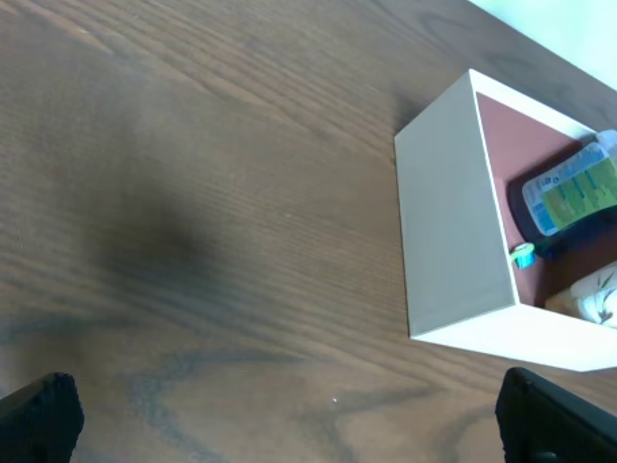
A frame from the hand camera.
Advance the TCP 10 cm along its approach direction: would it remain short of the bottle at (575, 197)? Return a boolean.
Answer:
True
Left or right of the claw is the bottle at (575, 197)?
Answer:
right
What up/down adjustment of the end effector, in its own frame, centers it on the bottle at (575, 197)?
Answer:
6.2 cm down
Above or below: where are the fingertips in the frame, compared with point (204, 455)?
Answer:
Above
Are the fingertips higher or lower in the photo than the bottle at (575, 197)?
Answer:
Lower
